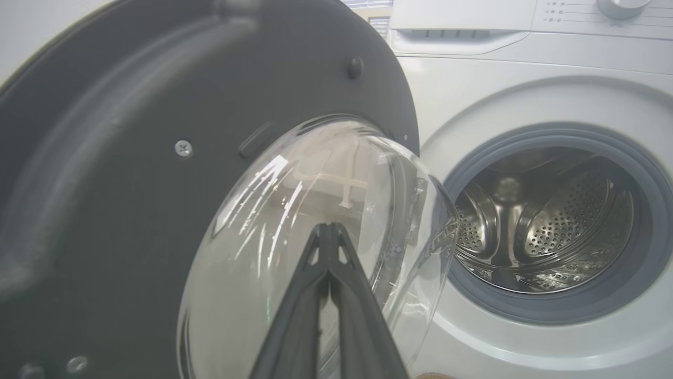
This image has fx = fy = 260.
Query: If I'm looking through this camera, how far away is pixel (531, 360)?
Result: 42.2 centimetres
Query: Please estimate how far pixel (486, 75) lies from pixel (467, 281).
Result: 33.6 centimetres
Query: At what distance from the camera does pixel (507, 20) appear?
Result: 33.2 centimetres
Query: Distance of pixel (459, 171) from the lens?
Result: 40.0 centimetres
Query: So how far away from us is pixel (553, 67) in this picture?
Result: 31.8 centimetres
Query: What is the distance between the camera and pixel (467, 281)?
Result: 45.0 centimetres
